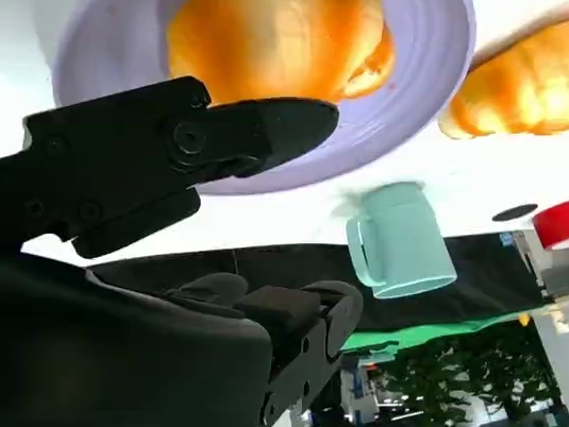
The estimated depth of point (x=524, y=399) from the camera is 3609mm.
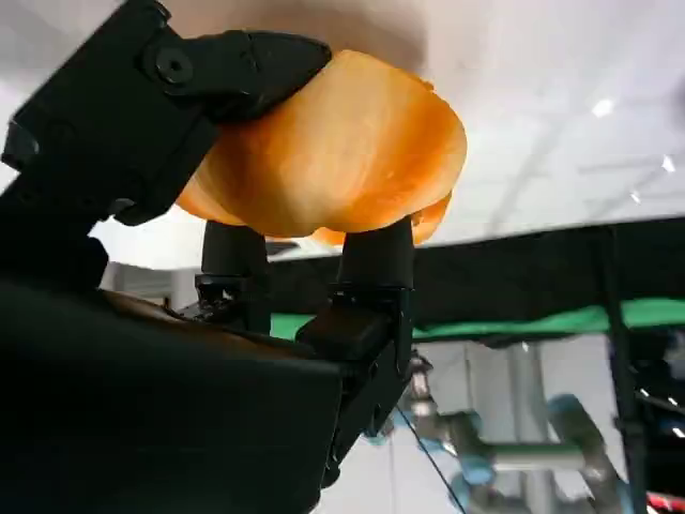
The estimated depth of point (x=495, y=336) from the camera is 970mm.
